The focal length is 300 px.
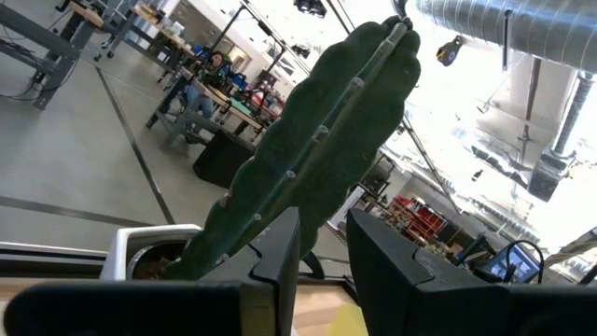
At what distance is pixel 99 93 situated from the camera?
121.48 inches

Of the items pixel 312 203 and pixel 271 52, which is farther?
pixel 271 52

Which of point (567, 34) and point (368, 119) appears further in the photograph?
point (567, 34)

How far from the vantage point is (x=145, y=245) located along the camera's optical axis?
0.686ft

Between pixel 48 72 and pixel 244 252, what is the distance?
8.891 ft

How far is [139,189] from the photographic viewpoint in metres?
2.181

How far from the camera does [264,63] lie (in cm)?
374.8

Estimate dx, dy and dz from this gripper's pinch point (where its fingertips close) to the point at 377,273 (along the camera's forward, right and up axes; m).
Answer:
(-0.032, 0.010, -0.008)

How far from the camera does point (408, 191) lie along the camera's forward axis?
4366 millimetres

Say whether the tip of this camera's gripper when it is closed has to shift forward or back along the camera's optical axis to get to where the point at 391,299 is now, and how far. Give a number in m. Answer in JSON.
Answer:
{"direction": "back", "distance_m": 0.039}

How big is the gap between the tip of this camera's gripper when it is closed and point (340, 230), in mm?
4148

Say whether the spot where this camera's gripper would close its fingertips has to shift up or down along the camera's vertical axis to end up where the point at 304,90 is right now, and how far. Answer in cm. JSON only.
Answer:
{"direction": "up", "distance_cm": 6.5}

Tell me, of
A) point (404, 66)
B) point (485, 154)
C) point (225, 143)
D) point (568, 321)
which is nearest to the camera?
point (568, 321)

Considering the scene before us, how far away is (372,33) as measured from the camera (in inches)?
6.71

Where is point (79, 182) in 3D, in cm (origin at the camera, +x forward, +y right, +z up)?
(178.6, -132.2, -6.9)

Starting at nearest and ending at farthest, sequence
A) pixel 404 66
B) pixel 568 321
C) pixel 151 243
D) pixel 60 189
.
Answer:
pixel 568 321, pixel 404 66, pixel 151 243, pixel 60 189

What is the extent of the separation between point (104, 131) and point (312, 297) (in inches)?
102.84

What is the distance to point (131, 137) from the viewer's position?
2.751m

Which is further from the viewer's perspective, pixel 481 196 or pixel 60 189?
pixel 481 196

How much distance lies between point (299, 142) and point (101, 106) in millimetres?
3342

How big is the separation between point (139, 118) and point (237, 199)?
3607 millimetres

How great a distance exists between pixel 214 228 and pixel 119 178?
2284 mm

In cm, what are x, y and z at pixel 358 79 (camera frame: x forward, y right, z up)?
(16.2, 3.1, 4.9)

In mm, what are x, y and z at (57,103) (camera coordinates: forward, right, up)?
(2351, -1920, 534)

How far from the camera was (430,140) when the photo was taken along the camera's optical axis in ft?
13.580

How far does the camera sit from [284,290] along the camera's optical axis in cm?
6.9

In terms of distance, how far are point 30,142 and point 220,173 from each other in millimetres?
1572
